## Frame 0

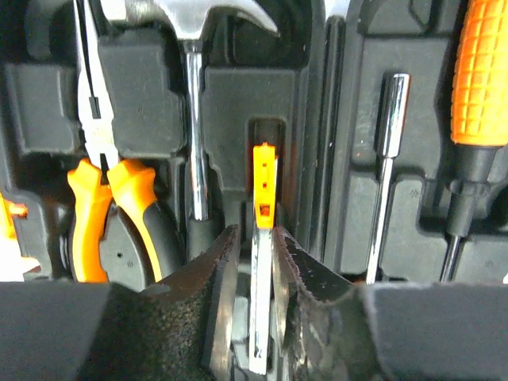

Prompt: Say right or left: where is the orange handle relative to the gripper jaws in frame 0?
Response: right

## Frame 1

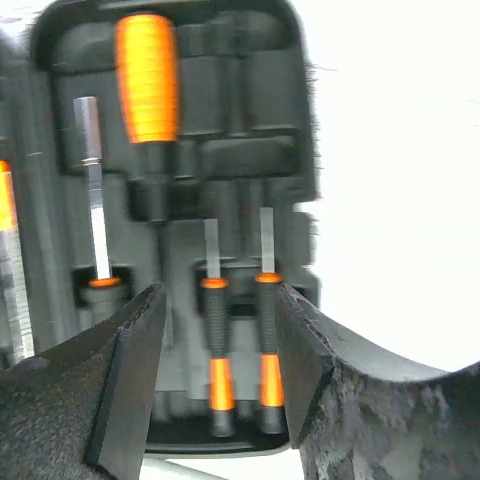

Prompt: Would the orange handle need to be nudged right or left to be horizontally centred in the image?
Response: right

